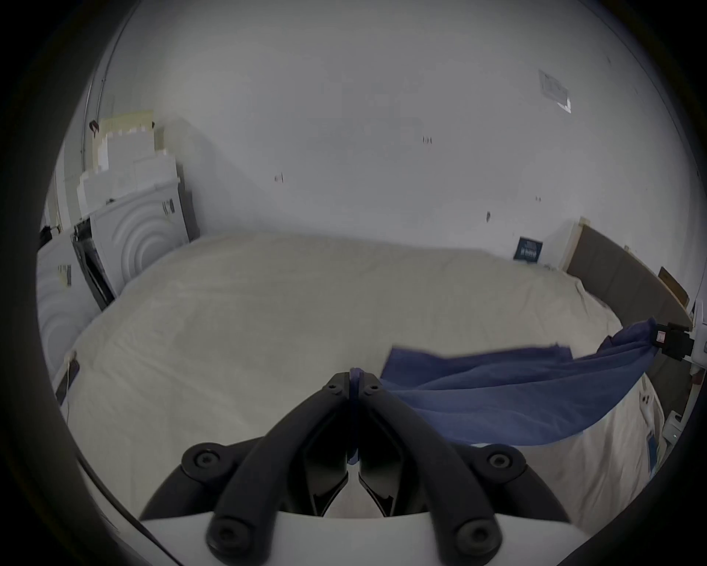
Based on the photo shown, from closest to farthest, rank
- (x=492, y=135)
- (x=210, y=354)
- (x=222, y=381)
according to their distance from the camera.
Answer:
(x=222, y=381), (x=210, y=354), (x=492, y=135)

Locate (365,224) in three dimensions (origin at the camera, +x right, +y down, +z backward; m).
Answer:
(0.052, -0.269, -0.927)

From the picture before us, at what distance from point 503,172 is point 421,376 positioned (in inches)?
36.37

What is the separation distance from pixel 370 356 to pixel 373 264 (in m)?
0.378

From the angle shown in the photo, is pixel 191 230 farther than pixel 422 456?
Yes

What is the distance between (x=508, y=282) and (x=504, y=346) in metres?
0.362

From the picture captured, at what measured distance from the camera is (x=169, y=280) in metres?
0.545

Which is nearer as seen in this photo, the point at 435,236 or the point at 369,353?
the point at 369,353

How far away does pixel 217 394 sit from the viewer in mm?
278

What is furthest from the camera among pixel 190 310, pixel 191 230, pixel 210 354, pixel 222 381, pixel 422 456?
pixel 191 230

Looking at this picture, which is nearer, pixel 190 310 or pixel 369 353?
pixel 369 353

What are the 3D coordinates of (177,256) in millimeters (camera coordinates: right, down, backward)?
(-769, -119, -691)

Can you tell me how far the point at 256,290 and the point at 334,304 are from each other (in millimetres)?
223

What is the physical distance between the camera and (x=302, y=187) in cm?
87.2

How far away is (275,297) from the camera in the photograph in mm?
511

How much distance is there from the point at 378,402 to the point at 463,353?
1.264 feet

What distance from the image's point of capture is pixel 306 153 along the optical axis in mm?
788

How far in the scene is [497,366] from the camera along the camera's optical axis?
326 mm

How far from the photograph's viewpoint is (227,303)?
1.570 feet

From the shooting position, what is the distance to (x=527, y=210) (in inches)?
29.31

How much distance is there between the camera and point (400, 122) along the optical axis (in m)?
0.667

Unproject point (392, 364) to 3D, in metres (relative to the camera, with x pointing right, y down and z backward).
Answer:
(0.070, 0.146, -0.355)

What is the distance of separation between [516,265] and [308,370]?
3.152 ft
